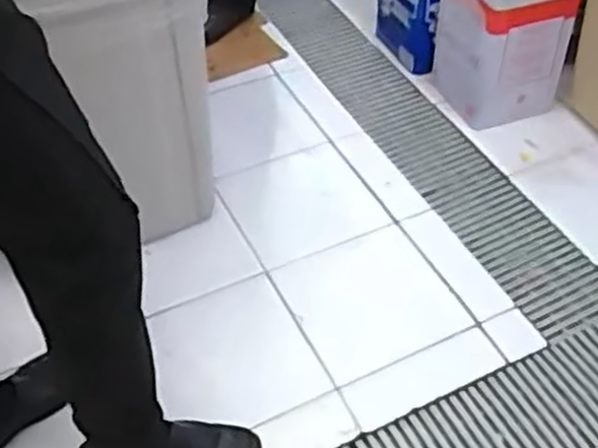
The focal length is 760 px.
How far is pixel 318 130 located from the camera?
183.2 centimetres

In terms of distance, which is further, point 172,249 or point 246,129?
point 246,129

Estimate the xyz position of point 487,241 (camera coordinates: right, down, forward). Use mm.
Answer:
(390, 36, 1546)

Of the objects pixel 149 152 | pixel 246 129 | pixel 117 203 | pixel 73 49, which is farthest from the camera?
pixel 246 129

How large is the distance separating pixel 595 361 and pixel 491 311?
20.5 cm

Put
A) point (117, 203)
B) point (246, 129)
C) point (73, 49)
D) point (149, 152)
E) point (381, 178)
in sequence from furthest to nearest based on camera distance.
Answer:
point (246, 129) > point (381, 178) > point (149, 152) > point (73, 49) > point (117, 203)

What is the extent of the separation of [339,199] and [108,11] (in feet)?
2.301

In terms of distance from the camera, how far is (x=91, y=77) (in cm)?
124.4

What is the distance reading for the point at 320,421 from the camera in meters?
1.302

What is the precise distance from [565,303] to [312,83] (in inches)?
34.75

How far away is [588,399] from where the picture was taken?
1286 millimetres

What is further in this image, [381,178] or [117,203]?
[381,178]

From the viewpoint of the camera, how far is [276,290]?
1.536m

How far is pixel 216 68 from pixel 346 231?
0.729 m

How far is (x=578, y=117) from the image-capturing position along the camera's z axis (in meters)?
1.721

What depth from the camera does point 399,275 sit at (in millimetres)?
1514

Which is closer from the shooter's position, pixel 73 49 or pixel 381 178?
pixel 73 49

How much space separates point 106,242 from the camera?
0.908 m

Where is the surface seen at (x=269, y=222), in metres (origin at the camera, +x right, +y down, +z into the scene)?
(-0.063, -0.002, 1.670)

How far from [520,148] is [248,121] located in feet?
2.218

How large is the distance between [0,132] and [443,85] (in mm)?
1249

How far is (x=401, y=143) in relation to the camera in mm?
1811

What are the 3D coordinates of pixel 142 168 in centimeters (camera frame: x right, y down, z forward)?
(-29.4, -10.6, 146.7)
